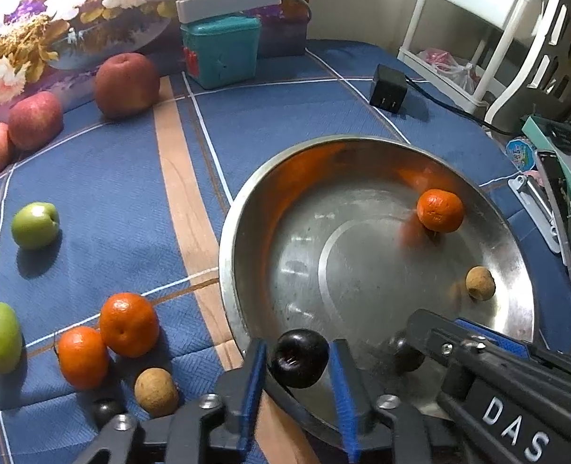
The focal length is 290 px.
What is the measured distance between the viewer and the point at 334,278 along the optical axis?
0.185 metres

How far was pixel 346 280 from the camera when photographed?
0.185 m

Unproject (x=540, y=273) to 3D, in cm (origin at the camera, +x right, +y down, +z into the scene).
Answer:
(26.1, 3.1, 20.9)

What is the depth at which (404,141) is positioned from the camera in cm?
28.2

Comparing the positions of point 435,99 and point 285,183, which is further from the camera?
point 435,99

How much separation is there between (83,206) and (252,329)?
0.178 m

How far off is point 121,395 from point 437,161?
288 millimetres

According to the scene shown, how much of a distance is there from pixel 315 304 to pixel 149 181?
0.159m

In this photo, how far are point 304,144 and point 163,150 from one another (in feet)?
0.408

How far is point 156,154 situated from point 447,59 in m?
0.542

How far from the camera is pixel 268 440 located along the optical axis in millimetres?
125

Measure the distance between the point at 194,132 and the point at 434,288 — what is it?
9.57 inches

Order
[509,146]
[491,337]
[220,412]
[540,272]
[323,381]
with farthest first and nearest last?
[509,146] > [540,272] > [323,381] > [491,337] > [220,412]

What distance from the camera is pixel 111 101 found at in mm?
239

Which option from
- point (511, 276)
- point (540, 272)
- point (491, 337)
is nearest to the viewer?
point (491, 337)

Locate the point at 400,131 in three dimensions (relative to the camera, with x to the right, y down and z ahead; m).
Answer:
(0.126, -0.115, 0.292)

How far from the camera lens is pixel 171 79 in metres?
0.323

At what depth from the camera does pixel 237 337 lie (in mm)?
127

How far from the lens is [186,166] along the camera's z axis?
22.5cm

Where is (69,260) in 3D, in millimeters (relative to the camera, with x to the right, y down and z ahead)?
(-160, 15, 170)

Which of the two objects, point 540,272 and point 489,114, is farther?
point 489,114

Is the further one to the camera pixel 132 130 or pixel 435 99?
pixel 435 99

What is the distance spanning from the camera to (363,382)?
0.277ft
